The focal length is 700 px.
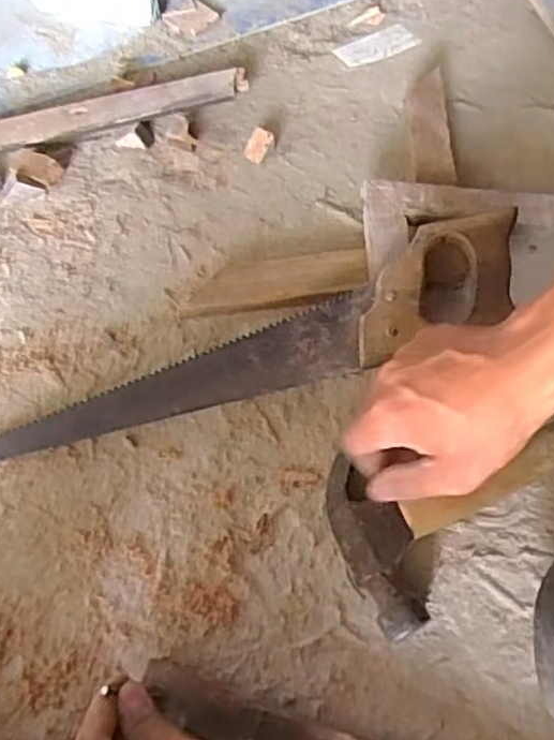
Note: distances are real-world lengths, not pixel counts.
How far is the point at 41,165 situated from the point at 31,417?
23.5cm

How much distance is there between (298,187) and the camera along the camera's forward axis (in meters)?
0.619

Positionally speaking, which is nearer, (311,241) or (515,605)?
(515,605)

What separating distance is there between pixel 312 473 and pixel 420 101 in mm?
354

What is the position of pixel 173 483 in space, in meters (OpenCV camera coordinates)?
(-0.071, 0.076, 0.506)

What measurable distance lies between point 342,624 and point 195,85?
0.473m

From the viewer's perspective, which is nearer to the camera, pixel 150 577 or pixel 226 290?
pixel 150 577

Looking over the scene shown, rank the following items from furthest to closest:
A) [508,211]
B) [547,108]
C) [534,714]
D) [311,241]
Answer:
[547,108] > [311,241] > [508,211] > [534,714]

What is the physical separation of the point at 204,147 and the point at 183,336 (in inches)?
7.62

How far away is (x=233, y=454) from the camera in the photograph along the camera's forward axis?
51.4cm

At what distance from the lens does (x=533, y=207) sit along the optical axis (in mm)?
552

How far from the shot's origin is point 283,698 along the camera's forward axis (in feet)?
1.476

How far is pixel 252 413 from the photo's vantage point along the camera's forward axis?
528 mm

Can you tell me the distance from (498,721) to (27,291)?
45.1 centimetres

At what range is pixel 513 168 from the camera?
622mm

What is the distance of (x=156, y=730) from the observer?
38.5cm

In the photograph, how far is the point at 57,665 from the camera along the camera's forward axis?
1.512 ft

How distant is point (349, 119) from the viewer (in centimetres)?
65.1

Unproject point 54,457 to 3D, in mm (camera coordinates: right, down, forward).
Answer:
(-156, 58, 514)

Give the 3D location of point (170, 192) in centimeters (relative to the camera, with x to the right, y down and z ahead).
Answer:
(-9.6, -16.2, 62.2)

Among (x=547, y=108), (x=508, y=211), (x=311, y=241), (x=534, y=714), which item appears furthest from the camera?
(x=547, y=108)

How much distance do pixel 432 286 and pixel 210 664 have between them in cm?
30.9
